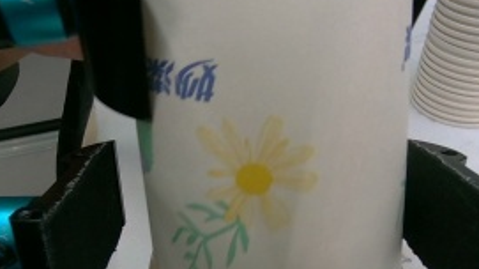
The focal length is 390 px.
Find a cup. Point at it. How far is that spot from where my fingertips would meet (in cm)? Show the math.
Where the fingertips would meet: pixel (258, 207), depth ≈ 11.2 cm
Cup: pixel (278, 53), depth ≈ 6.7 cm
Ahead = object depth − fingertip depth = 6.7 − 11.2 = -4.5 cm
Right of the fingertips ≈ 0.0 cm
Down from the fingertips ≈ -2.9 cm
Straight-line distance = √(ahead² + right² + down²) = √((-4.5)² + 0.0² + (-2.9)²) = 5.4 cm
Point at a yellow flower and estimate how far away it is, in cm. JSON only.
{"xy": [257, 170], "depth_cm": 7.5}
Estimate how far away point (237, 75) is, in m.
0.069
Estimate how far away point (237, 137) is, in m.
0.073
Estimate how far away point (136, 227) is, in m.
0.246
